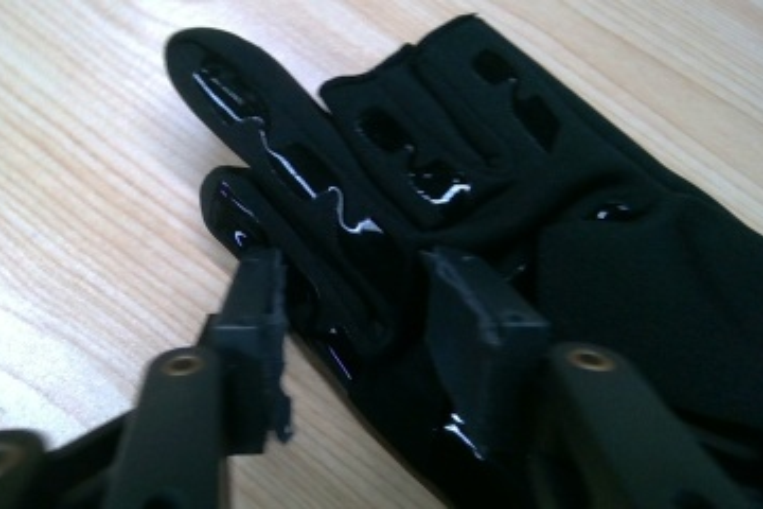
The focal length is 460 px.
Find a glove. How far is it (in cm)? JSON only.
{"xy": [454, 155], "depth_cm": 10.9}
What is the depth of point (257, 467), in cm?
10.5
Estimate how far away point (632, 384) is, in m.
0.060
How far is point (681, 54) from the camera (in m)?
0.135
